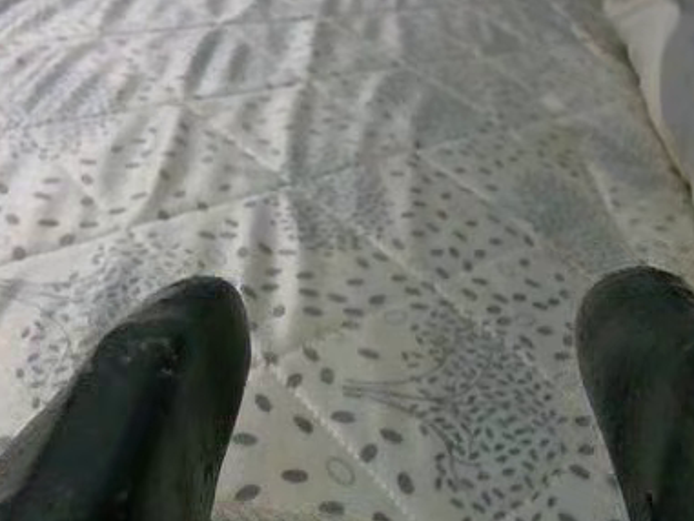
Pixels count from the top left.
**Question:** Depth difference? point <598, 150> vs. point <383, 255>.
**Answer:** 18.0 cm

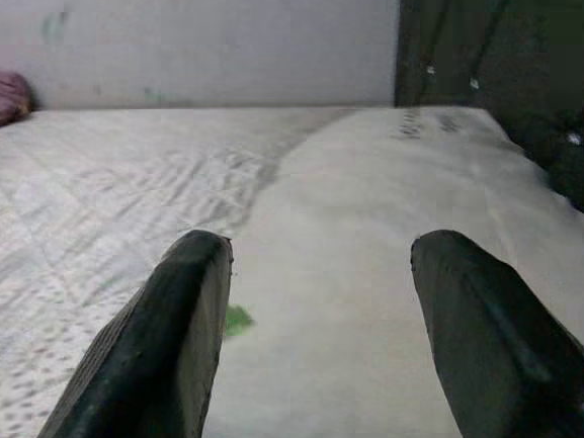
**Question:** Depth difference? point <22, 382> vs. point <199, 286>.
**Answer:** 30.0 cm

